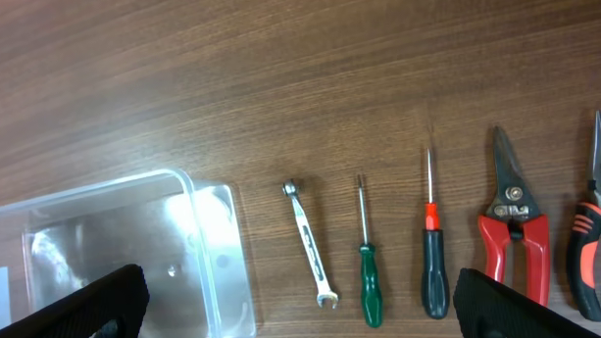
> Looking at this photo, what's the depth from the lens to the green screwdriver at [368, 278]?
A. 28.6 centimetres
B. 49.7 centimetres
A. 28.6 centimetres
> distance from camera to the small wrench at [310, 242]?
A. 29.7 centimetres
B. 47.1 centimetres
A. 29.7 centimetres
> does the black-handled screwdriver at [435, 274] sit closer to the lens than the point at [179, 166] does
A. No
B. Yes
B. Yes
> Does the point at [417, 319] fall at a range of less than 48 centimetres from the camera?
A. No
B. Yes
B. Yes
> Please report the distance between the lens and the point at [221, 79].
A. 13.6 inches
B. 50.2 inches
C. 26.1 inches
A. 13.6 inches
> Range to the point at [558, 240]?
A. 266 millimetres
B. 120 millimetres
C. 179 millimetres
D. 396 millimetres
A. 266 millimetres
